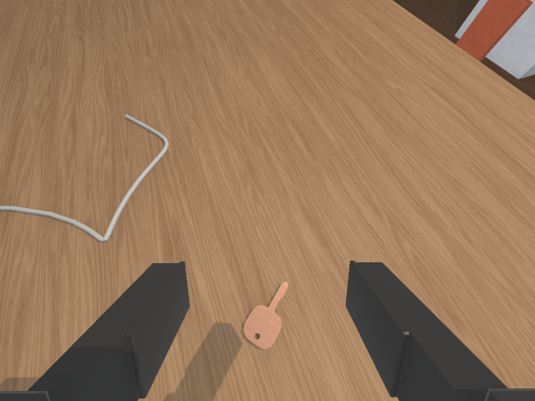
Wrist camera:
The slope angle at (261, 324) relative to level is 0°.
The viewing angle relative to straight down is 28°.
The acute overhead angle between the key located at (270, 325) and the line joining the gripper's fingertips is 58°.
